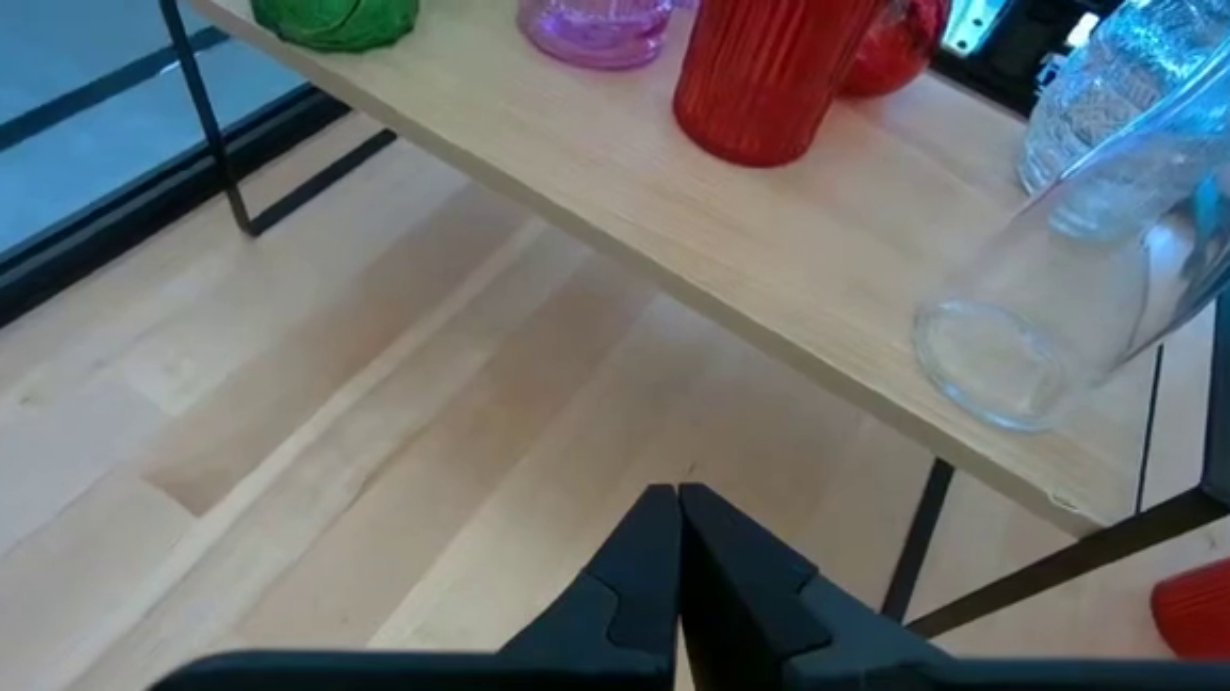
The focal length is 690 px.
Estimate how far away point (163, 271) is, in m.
0.365
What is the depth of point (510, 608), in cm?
30.7
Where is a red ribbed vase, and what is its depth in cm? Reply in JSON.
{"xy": [774, 45], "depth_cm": 23.2}
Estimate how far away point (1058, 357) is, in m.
0.208
